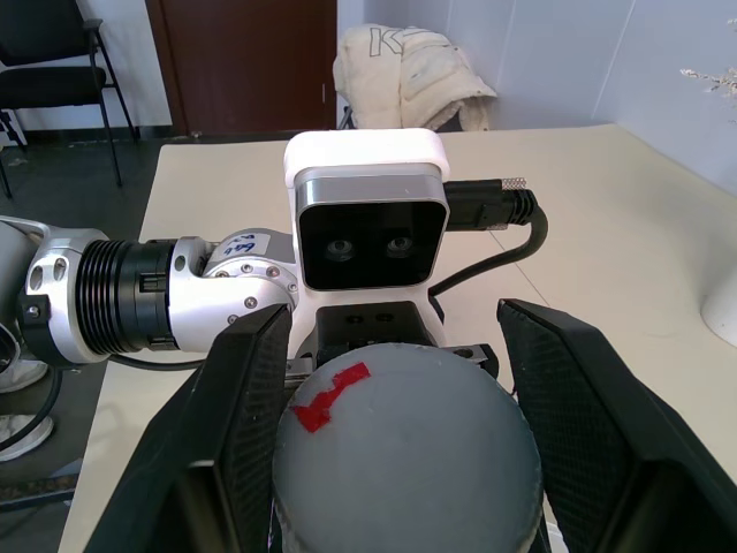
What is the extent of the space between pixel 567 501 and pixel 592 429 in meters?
0.016

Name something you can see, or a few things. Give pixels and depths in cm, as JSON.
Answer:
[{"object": "grey lid", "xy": [405, 455], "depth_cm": 7.5}]

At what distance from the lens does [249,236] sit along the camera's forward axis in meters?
0.209

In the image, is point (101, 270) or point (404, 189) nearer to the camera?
point (404, 189)

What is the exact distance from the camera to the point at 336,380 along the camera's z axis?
0.086m

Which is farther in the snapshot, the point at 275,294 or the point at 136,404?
the point at 136,404

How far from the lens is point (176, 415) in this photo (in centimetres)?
6.4

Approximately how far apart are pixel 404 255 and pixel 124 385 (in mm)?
311

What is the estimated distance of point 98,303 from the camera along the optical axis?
0.625ft

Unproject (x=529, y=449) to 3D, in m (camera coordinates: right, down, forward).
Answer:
(0.029, 0.031, 0.079)

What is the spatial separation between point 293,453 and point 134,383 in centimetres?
32.9

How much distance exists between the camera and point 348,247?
12.5cm

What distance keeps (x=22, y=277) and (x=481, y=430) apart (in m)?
0.210

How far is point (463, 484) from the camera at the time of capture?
73mm

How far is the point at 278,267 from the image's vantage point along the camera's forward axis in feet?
0.663

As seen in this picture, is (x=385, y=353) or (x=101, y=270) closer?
(x=385, y=353)

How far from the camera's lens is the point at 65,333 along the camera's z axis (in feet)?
0.614

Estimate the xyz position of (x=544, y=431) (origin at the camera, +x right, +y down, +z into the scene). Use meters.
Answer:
(0.033, 0.028, 0.081)
